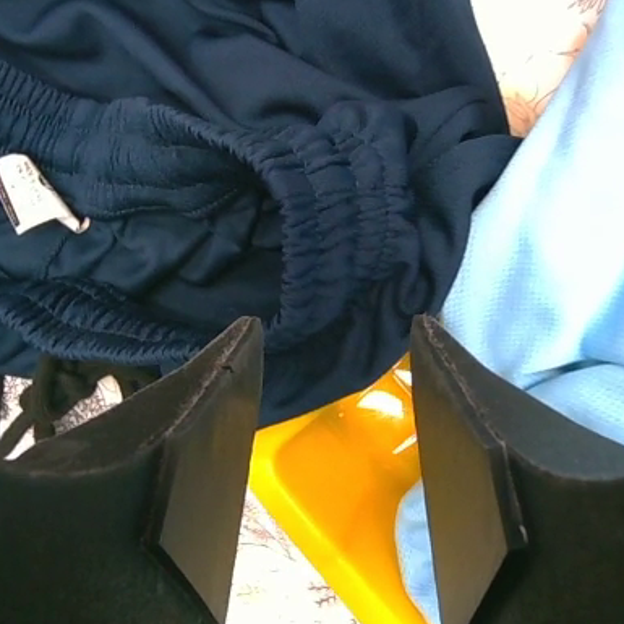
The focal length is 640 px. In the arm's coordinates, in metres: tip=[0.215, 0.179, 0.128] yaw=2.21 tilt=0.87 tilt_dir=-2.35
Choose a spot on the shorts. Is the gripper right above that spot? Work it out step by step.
Shorts: pixel (195, 49)
Where the gripper would land: (366, 310)
Error right in the image ~ -0.074 m
Error up in the image ~ 0.096 m
Image right, in the arm's axes = (cos(yaw), sin(yaw)) = (cos(2.21), sin(2.21)) = (-0.597, 0.803)
Image up, in the arm's axes = (-sin(yaw), cos(yaw)) = (-0.803, -0.597)
Move = error right * image right + error up * image up = -0.074 * (-0.597, 0.803) + 0.096 * (-0.803, -0.597) = (-0.033, -0.117) m
Goal = tip + move = (0.215, 0.179) + (-0.033, -0.117) = (0.182, 0.062) m
Distance to move = sqrt((-0.033)**2 + (-0.117)**2) = 0.122 m
Lined up (within 0.02 m)? 0.122 >= 0.02, so no
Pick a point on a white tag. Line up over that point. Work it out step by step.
White tag: pixel (25, 192)
Where the gripper would land: (366, 310)
Error right in the image ~ -0.140 m
Error up in the image ~ 0.039 m
Image right, in the arm's axes = (cos(yaw), sin(yaw)) = (cos(2.21), sin(2.21)) = (-0.597, 0.803)
Image up, in the arm's axes = (-sin(yaw), cos(yaw)) = (-0.803, -0.597)
Move = error right * image right + error up * image up = -0.140 * (-0.597, 0.803) + 0.039 * (-0.803, -0.597) = (0.052, -0.136) m
Goal = tip + move = (0.215, 0.179) + (0.052, -0.136) = (0.267, 0.043) m
Distance to move = sqrt(0.052**2 + (-0.136)**2) = 0.146 m
Lined up already (within 0.02 m)? 0.146 >= 0.02, so no
